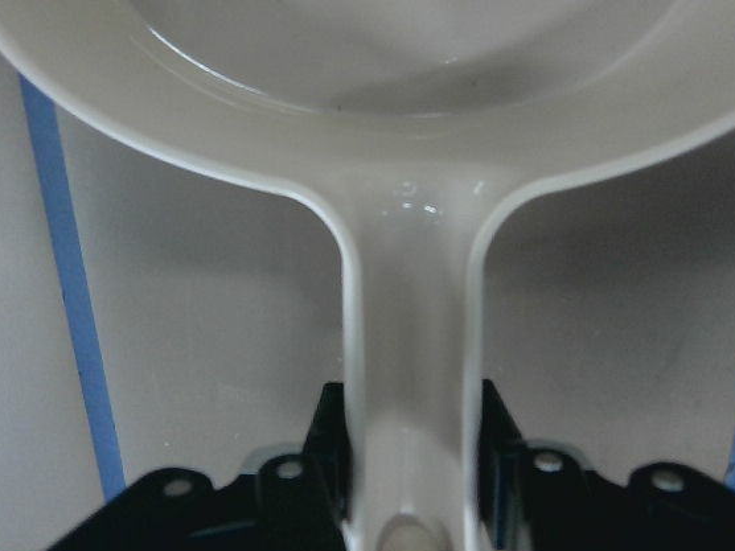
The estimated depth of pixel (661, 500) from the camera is 0.101 m.
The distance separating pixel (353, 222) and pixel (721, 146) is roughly 0.122 m.
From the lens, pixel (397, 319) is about 0.147 m away.
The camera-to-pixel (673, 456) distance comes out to 0.224 m.
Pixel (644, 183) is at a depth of 0.191 m.
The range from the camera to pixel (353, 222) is 0.142 m.
